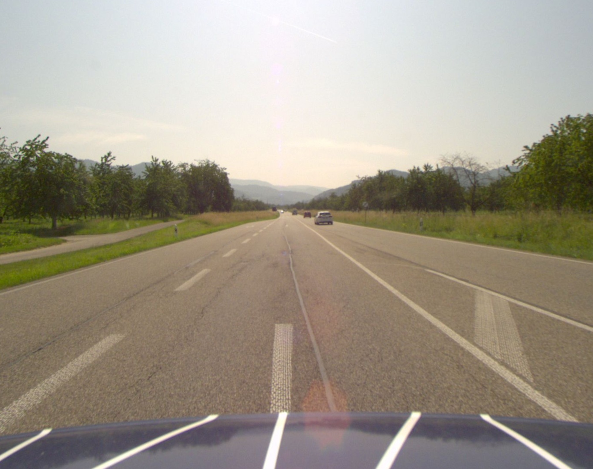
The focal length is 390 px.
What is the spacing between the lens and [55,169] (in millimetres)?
33584

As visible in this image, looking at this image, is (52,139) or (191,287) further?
(52,139)

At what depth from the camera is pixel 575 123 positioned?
24582 mm

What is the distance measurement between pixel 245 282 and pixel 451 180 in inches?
2245

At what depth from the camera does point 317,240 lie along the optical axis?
69.2 feet

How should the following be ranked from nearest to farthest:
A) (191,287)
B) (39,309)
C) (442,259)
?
(39,309) → (191,287) → (442,259)

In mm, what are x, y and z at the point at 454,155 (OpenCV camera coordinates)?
(24860, -12704, 62848)

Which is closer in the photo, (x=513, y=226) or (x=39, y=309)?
(x=39, y=309)

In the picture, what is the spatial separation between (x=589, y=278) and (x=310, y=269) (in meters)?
6.55

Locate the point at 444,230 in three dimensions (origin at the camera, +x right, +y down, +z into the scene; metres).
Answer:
(9.21, -0.28, 25.05)

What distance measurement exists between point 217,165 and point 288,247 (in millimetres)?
62825

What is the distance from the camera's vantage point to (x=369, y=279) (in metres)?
9.58

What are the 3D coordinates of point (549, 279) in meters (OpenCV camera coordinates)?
(5.56, 0.98, 8.97)

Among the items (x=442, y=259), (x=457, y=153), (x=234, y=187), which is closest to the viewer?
(x=442, y=259)

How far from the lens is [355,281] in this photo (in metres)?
9.28

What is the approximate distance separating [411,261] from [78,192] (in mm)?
30561

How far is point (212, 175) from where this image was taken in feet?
236

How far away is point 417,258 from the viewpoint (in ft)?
42.5

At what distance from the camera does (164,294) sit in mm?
8234

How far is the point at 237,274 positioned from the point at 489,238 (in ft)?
46.5

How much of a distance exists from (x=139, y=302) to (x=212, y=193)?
7026 cm

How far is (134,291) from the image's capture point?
8519 mm

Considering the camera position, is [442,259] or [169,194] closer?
[442,259]
